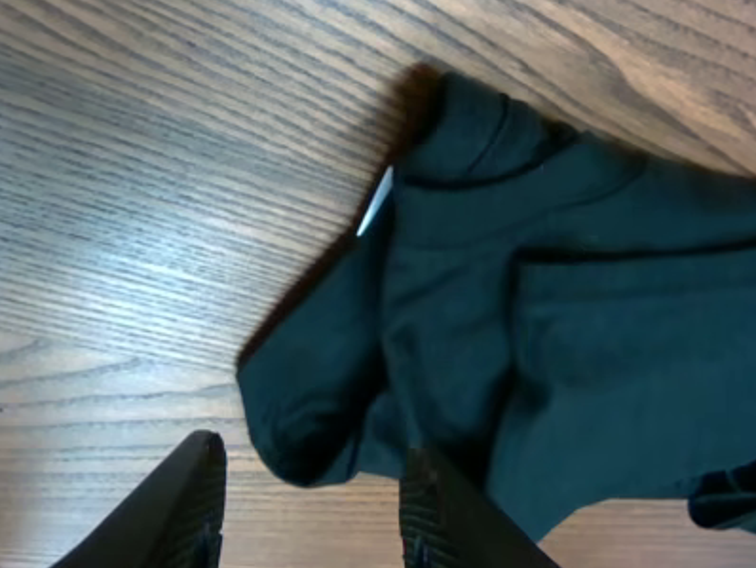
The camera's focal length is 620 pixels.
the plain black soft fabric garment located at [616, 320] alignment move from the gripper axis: right 0.116 meters / down 0.058 meters
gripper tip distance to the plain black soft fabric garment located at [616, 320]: 0.184 meters
